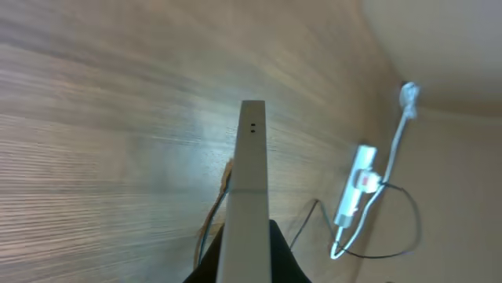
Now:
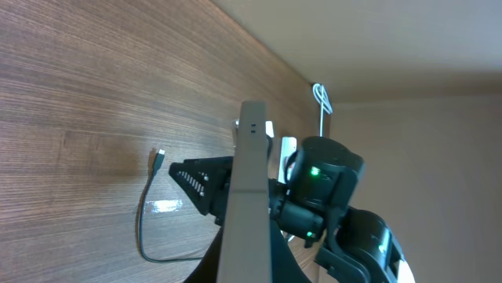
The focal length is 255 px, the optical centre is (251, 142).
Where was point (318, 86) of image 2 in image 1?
[410, 86]
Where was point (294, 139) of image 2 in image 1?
[373, 150]
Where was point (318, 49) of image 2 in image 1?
[440, 46]
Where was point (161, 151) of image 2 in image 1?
hidden
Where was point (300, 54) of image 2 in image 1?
[411, 49]
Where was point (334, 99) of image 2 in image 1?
[422, 103]
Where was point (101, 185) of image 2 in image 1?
[167, 206]
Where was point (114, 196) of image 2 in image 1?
[179, 217]
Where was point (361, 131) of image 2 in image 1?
[443, 147]
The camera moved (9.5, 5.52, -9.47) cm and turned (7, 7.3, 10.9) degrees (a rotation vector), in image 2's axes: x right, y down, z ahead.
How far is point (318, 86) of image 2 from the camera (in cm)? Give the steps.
Match in image 1: (410, 86)
Lens distortion: small
Without the rotation = (410, 86) rotated by (-7, -7.3, -10.9) degrees = (356, 97)
Shift in x = 356 − 318 = 38 px
Pixels from centre = 356 − 251 = 105 px
Depth = (focal length × move right − pixels from centre × move ahead) / shift = (255 × 9.5 − 105 × (-9.47)) / 38 = (2422.5 − (-994.35)) / 38 = 3416.85 / 38 = 89.9 cm
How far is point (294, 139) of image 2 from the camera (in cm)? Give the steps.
Match in image 1: (373, 150)
Lens distortion: small
Without the rotation = (373, 150) rotated by (-7, -7.3, -10.9) degrees = (338, 161)
Shift in x = 338 − 294 = 44 px
Pixels from centre = 338 − 251 = 87 px
Depth = (focal length × move right − pixels from centre × move ahead) / shift = (255 × 9.5 − 87 × (-9.47)) / 44 = (2422.5 − (-823.89)) / 44 = 3246.39 / 44 = 73.8 cm
